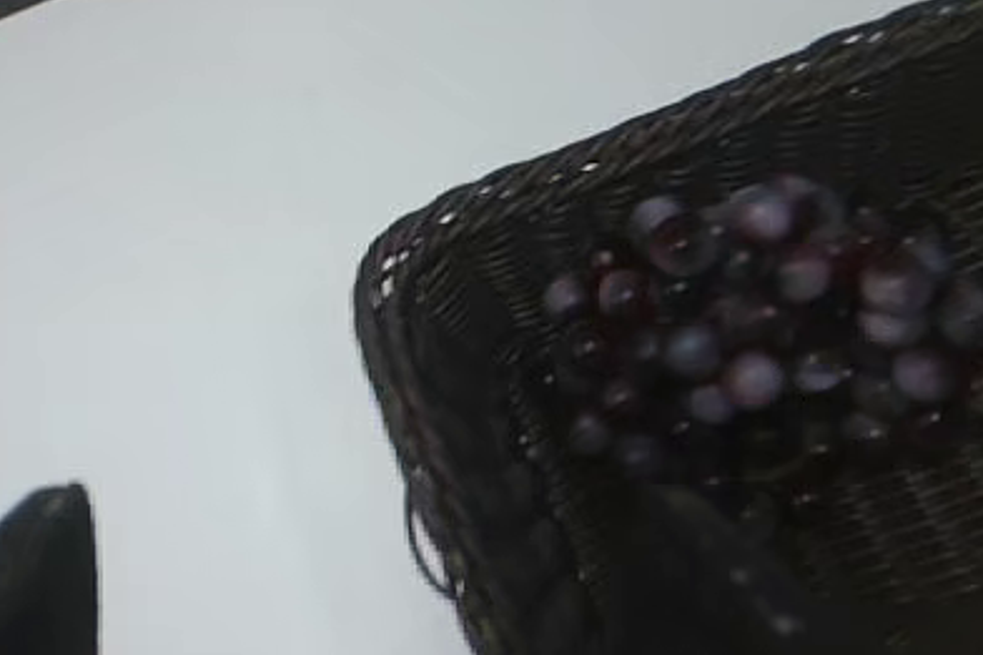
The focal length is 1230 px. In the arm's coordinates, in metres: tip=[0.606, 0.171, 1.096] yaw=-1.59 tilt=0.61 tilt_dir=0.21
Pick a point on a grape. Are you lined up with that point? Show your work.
Grape: pixel (768, 330)
Spot straight below the gripper: (472, 557)
Error right in the picture ≈ 0.090 m
Error up in the picture ≈ 0.069 m
Picture right, in the arm's axes = (cos(yaw), sin(yaw)) = (cos(-1.59), sin(-1.59)) = (-0.019, -1.000)
Picture up, in the arm's axes = (-sin(yaw), cos(yaw)) = (1.000, -0.019)
Move = error right * picture right + error up * picture up = 0.090 * (-0.019, -1.000) + 0.069 * (1.000, -0.019) = (0.067, -0.091) m
Goal = tip + move = (0.606, 0.171) + (0.067, -0.091) = (0.673, 0.080) m
Length of the move = sqrt(0.067^2 + (-0.091)^2) = 0.113 m
Lined up (within 0.02 m)? 0.113 >= 0.02, so no
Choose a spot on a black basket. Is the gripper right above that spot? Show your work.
Black basket: pixel (442, 437)
Spot straight below the gripper: (472, 557)
Error right in the picture ≈ -0.009 m
Error up in the picture ≈ 0.032 m
Picture right, in the arm's axes = (cos(yaw), sin(yaw)) = (cos(-1.59), sin(-1.59)) = (-0.019, -1.000)
Picture up, in the arm's axes = (-sin(yaw), cos(yaw)) = (1.000, -0.019)
Move = error right * picture right + error up * picture up = -0.009 * (-0.019, -1.000) + 0.032 * (1.000, -0.019) = (0.032, 0.008) m
Goal = tip + move = (0.606, 0.171) + (0.032, 0.008) = (0.638, 0.179) m
Length of the move = sqrt(0.032^2 + 0.008^2) = 0.033 m
Lined up (within 0.02 m)? 0.033 >= 0.02, so no
